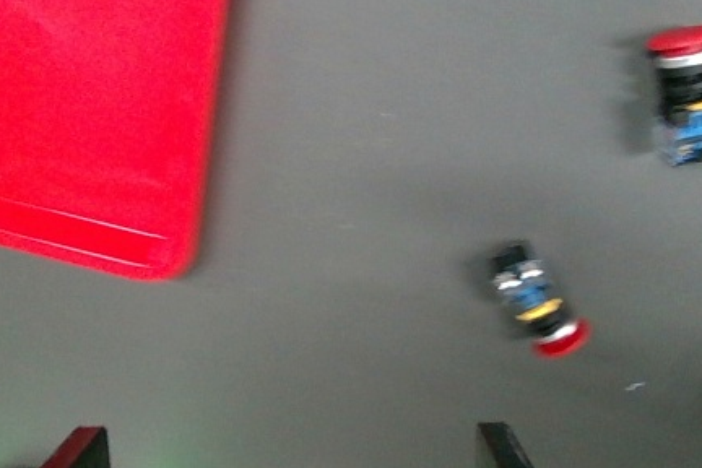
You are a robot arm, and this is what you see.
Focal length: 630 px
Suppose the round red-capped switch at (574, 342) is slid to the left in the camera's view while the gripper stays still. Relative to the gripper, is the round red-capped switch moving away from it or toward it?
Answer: toward it
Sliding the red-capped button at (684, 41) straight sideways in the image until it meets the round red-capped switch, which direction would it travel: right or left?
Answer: left
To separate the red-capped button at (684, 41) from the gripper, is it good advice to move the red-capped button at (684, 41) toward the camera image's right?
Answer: yes
